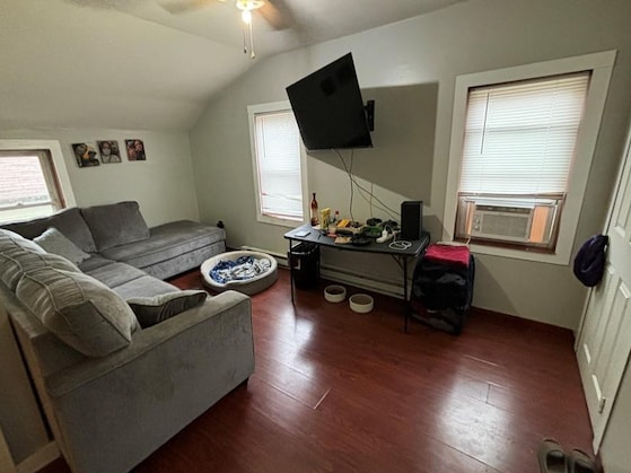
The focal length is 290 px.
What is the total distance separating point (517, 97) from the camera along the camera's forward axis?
84.5 inches

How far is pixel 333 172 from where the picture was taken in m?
3.05

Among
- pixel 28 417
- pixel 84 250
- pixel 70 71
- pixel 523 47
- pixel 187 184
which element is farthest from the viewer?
pixel 187 184

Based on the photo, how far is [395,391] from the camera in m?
1.83

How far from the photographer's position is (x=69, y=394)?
1068mm

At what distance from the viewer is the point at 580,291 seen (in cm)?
221

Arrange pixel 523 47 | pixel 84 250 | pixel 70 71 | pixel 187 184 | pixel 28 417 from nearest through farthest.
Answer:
pixel 28 417, pixel 523 47, pixel 70 71, pixel 84 250, pixel 187 184

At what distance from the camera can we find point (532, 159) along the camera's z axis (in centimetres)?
219

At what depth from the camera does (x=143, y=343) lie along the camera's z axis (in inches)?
51.0

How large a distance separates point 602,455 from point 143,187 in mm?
4795

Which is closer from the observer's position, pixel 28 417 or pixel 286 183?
pixel 28 417

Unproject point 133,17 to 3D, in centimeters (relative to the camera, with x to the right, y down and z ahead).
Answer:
(-138, -165, 213)

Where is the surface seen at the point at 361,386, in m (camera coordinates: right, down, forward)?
(0.29, 0.96, 1.87)

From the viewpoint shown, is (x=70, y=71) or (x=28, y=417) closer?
(x=28, y=417)

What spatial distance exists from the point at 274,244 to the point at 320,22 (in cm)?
244

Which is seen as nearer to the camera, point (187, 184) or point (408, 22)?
point (408, 22)

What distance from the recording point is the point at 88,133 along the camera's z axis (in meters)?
3.35

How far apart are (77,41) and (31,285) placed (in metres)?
2.04

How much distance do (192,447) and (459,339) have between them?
6.43 ft

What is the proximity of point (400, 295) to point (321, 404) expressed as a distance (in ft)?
4.91

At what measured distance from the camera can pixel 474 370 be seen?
78.3 inches

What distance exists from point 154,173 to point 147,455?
3.58m

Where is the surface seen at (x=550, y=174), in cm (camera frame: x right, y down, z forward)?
(170, -45, 216)
